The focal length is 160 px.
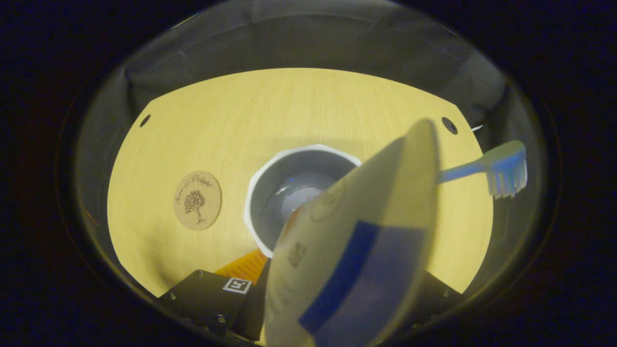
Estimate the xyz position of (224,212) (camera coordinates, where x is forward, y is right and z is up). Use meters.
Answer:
(0.167, -0.106, -0.049)

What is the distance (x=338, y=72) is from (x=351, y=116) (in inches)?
7.26

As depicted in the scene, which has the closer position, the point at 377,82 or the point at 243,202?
the point at 243,202

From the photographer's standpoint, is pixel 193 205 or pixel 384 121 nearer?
pixel 193 205

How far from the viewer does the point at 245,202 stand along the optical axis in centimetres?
17.3

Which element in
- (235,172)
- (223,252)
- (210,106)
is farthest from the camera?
(210,106)

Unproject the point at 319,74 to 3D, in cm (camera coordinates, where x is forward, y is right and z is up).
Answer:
(27.5, 2.2, 26.2)

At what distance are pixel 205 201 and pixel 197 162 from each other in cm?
7.5

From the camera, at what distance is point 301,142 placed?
0.671 ft

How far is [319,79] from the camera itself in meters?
0.268

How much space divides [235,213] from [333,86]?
302mm

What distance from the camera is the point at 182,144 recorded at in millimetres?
205

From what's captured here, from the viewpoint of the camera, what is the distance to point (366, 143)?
0.205 meters

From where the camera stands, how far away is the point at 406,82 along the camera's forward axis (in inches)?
12.62

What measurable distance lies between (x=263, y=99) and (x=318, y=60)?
0.840 ft

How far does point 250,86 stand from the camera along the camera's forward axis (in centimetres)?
26.1

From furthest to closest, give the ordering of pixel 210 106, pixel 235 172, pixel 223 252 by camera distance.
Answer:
pixel 210 106 → pixel 235 172 → pixel 223 252

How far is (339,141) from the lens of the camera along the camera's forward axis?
8.09 inches

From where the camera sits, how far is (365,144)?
204mm

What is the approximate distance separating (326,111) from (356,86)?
12.6 cm

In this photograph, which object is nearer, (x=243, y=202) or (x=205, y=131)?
(x=243, y=202)

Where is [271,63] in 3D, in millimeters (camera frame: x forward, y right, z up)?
(336, -116, 393)

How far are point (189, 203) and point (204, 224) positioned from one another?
44 millimetres
